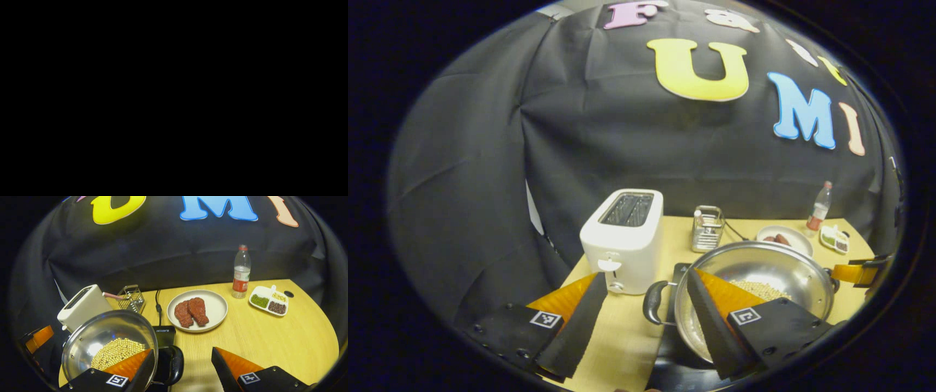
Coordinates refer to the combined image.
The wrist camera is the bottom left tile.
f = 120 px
Question: Range to the bottle at <240, 272>, in millimetres?
Answer: 355

Question: How far apart, point to point, are the small divided dish at <268, 300> and the toaster at <84, 306>, in millimetres?
Answer: 641

Question: farther from camera: point <252, 253> or the small divided dish at <268, 300>?
Answer: point <252, 253>

Question: Tell me how far into the scene point <193, 302> sits, measured from the camera. Give it in millimetres.
Answer: 403

Question: How far into the scene is point <135, 377>, counting from the camera, in millimetres?
Answer: 70

Question: What's the depth of the toaster at <84, 306> in this frame, in millimetres?
Answer: 276

